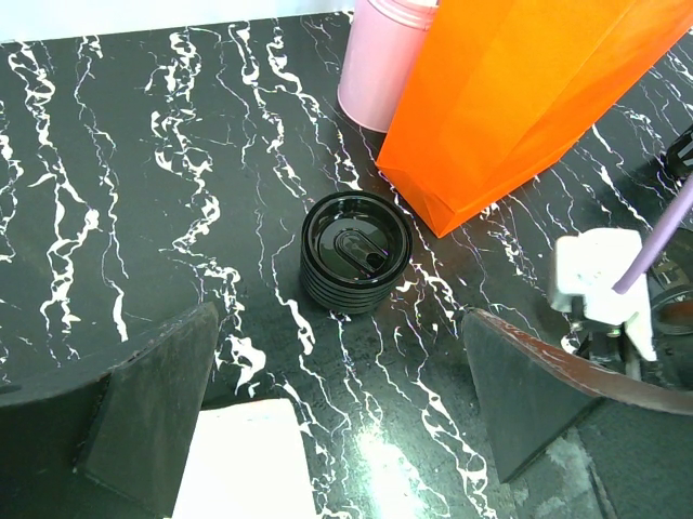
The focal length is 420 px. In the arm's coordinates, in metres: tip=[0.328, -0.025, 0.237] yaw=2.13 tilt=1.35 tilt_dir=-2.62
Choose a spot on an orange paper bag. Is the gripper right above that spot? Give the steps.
Orange paper bag: at (513, 76)
Where the gripper would land: (299, 410)
Gap right in the picture ≈ 0.118 m
Gap up in the picture ≈ 0.189 m
Picture right, in the arm's axes = (cos(yaw), sin(yaw)) = (cos(2.13), sin(2.13)) = (-0.531, 0.848)
Picture up, in the arm's axes = (-sin(yaw), cos(yaw)) = (-0.848, -0.531)
Move = gap right · picture right + gap up · picture up = 0.118 · (-0.531, 0.848) + 0.189 · (-0.848, -0.531) = (-0.223, 0.000) m
Target = tip + move = (0.328, -0.025) + (-0.223, 0.000) = (0.105, -0.025) m
Distance to move = √((-0.223)² + 0.000²) = 0.223 m
Lined up (within 0.02 m)? 0.223 ≥ 0.02, so no
